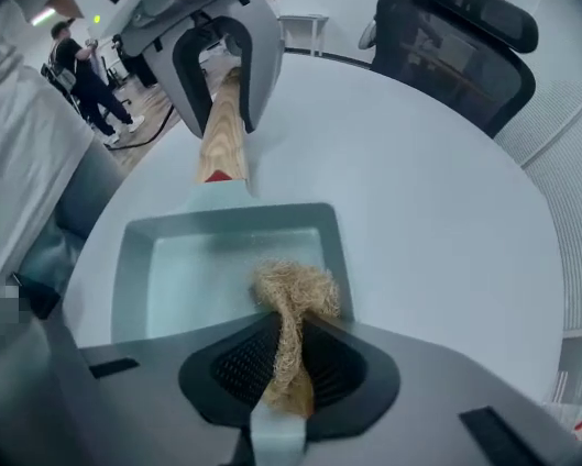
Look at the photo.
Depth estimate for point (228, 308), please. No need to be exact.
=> 11 cm
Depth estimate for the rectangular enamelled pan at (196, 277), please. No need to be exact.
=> 12 cm
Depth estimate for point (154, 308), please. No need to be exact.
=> 11 cm
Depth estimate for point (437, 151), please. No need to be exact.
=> 18 cm
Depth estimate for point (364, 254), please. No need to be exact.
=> 13 cm
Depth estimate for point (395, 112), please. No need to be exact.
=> 21 cm
